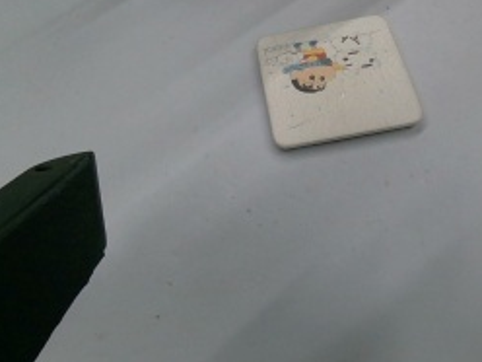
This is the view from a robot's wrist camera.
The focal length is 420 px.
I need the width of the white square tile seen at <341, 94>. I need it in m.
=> About 0.058 metres.
